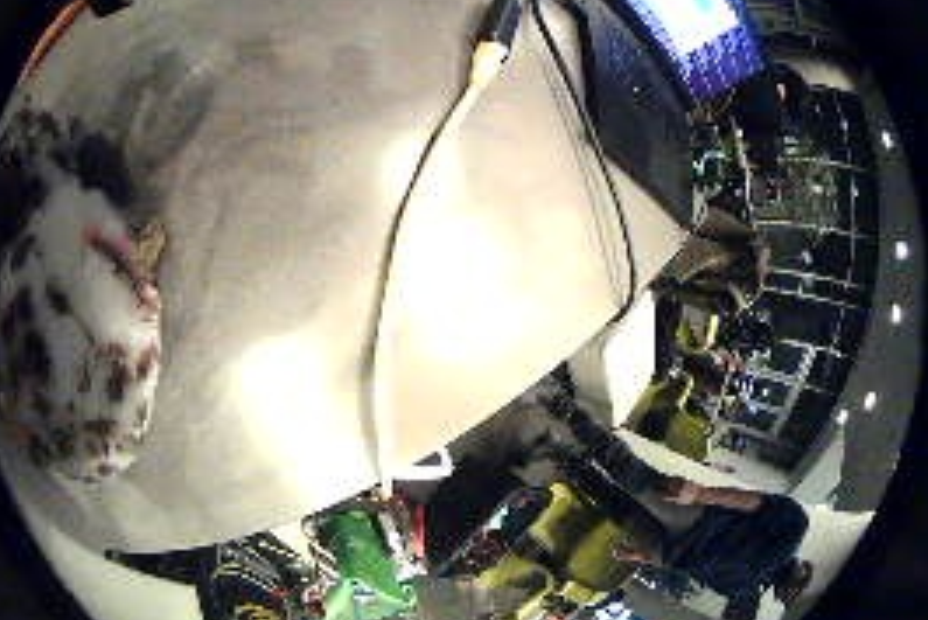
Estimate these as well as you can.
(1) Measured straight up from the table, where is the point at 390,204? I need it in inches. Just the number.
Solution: 0.0
